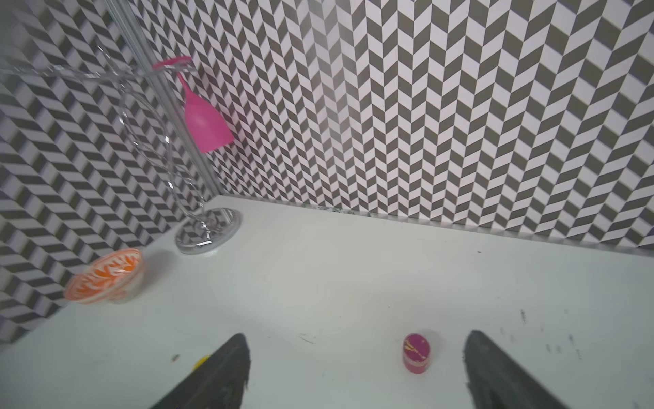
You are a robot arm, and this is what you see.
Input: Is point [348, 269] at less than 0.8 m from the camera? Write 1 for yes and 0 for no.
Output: 1
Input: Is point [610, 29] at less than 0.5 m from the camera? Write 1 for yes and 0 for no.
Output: 1
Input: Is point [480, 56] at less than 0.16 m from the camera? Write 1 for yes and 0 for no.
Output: 0
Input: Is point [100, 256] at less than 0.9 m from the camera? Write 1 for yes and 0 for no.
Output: 1
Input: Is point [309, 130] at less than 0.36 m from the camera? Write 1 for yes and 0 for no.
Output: 0
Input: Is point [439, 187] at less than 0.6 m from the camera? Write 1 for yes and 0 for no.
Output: 1
